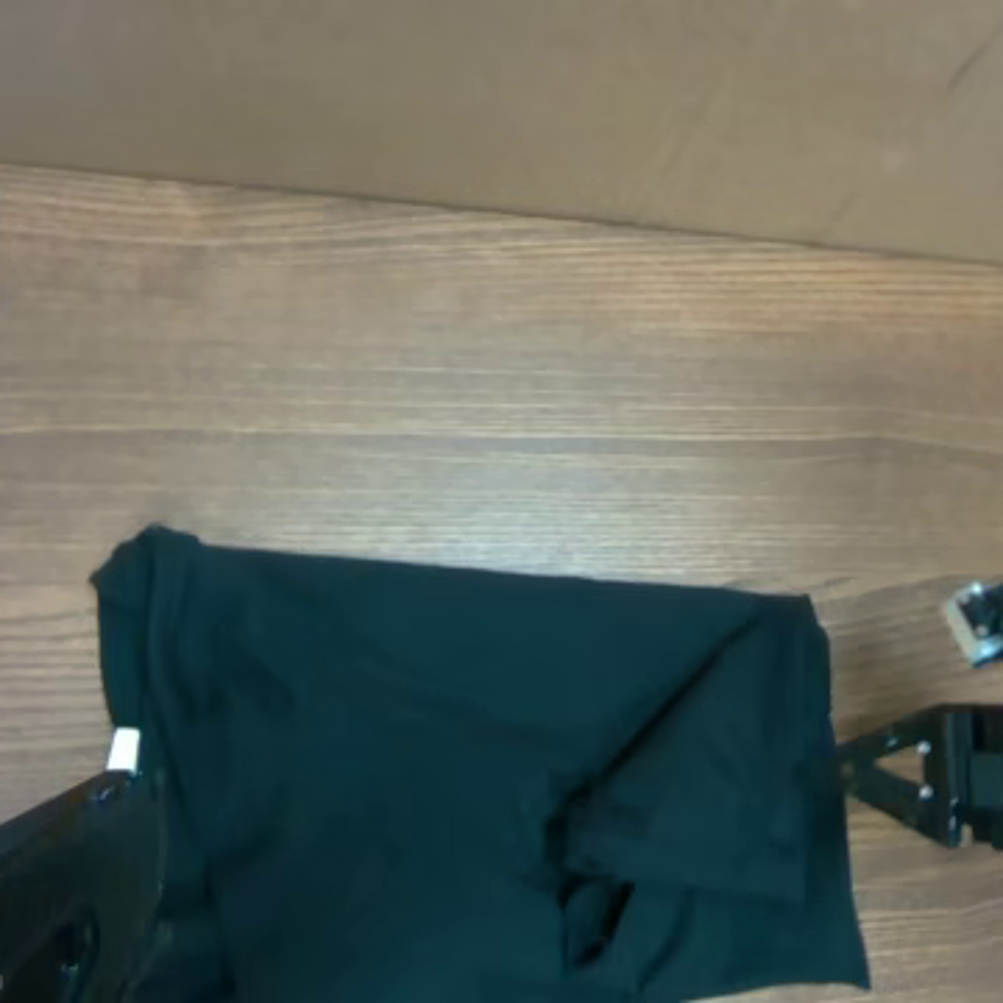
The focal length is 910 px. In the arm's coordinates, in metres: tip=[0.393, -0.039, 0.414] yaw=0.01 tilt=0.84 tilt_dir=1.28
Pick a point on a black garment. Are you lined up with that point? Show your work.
Black garment: at (500, 775)
Going straight down, the gripper lands at: (345, 815)
Offset right in the picture ≈ 0.080 m
Offset up in the picture ≈ 0.021 m
Picture right, in the arm's axes = (cos(yaw), sin(yaw)) = (cos(0.01), sin(0.01)) = (1.000, 0.010)
Picture up, in the arm's axes = (-sin(yaw), cos(yaw)) = (-0.010, 1.000)
Move = offset right × picture right + offset up × picture up = 0.080 × (1.000, 0.010) + 0.021 × (-0.010, 1.000) = (0.080, 0.022) m
Target = tip + move = (0.393, -0.039) + (0.080, 0.022) = (0.473, -0.017) m
Distance to move = √(0.080² + 0.022²) = 0.083 m
Lined up (within 0.02 m)? 0.083 ≥ 0.02, so no
